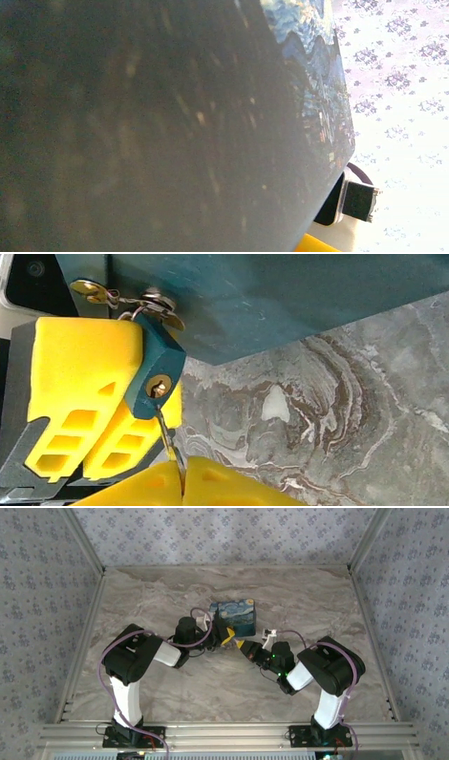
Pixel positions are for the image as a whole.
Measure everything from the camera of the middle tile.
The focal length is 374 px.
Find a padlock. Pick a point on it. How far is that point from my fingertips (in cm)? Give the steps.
Where the fingertips would meet: pixel (181, 480), depth ≈ 9.3 cm
Padlock: pixel (155, 367), depth ≈ 10.6 cm
Ahead = object depth - fingertip depth = 10.6 - 9.3 = 1.3 cm
Right of the fingertips ≈ -0.8 cm
Down from the fingertips ≈ -2.8 cm
Straight-line distance = sqrt(ahead^2 + right^2 + down^2) = sqrt(1.3^2 + (-0.8)^2 + (-2.8)^2) = 3.2 cm
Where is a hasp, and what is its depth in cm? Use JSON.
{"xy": [158, 300], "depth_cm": 11.2}
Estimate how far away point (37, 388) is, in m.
0.107
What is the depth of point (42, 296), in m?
0.183
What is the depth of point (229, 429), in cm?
21.4
